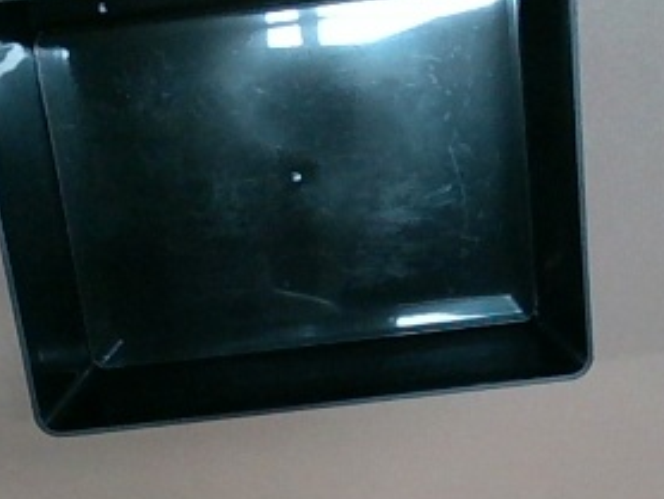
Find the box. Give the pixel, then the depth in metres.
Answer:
(311,376), 0.569 metres

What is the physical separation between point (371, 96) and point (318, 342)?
163mm

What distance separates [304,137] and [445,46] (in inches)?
4.09

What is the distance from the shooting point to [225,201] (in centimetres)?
60.4

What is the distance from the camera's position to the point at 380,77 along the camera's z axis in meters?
0.589

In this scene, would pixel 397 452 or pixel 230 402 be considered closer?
pixel 230 402

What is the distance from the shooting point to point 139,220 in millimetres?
606

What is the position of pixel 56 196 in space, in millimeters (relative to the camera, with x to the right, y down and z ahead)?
(-175, -33, 594)

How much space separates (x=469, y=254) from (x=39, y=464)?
0.329m

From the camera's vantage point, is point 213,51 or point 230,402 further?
point 213,51

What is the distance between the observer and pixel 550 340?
1.869 feet

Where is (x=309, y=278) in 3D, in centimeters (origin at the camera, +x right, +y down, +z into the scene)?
(-1.5, 2.0, 61.2)

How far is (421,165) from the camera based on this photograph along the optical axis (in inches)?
23.55

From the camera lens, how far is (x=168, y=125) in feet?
1.955

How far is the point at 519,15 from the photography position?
581 millimetres

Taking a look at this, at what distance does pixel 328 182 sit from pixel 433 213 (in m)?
0.071

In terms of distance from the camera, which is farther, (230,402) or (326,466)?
(326,466)

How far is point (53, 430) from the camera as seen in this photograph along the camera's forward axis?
0.507 meters
